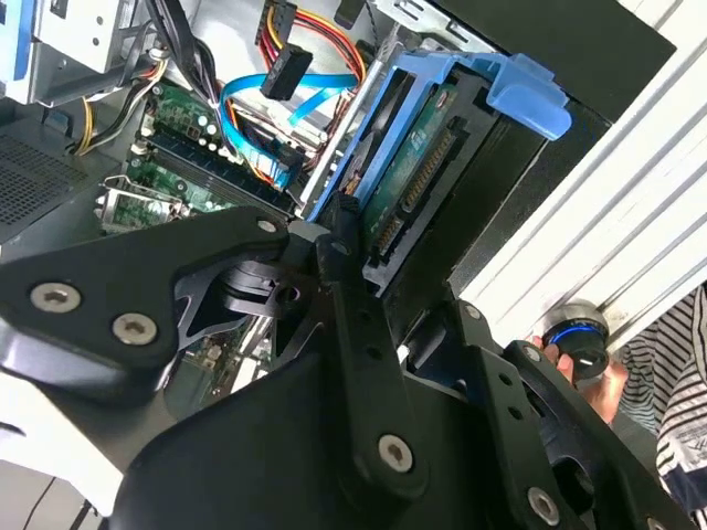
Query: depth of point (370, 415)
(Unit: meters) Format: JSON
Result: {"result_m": 0.067}
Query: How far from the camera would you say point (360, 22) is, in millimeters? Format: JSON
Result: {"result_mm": 319}
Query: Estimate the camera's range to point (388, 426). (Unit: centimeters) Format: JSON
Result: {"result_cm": 6.7}
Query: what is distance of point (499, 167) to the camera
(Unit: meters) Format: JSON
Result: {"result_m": 0.109}
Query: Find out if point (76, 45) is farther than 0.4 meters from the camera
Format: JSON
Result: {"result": false}
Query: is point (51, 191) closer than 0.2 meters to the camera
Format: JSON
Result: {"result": false}
